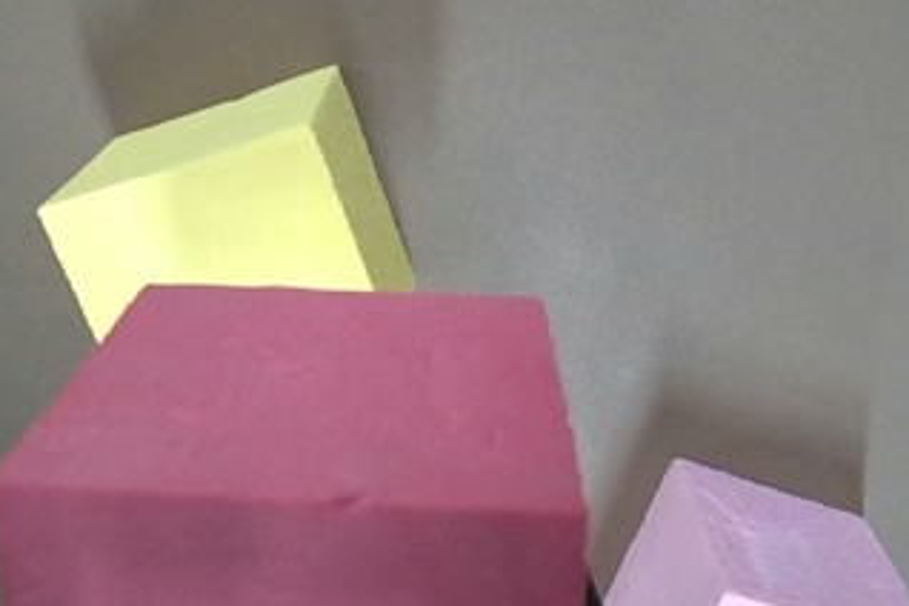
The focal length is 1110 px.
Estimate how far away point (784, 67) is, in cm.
27.7
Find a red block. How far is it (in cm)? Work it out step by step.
Pixel: (290, 527)
Edges: (4, 585), (584, 585)
Size in pixels = 584 − 4 = 580 px
Real size ≈ 6.0 cm
Depth = focal length × real size / size in pixels = 1110 × 6.0 / 580 = 11.5 cm
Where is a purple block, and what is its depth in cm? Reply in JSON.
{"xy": [761, 584], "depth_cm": 26.6}
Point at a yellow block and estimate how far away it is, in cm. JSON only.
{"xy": [247, 192], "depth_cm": 22.9}
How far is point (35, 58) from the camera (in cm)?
28.3
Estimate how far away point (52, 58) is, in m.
0.283
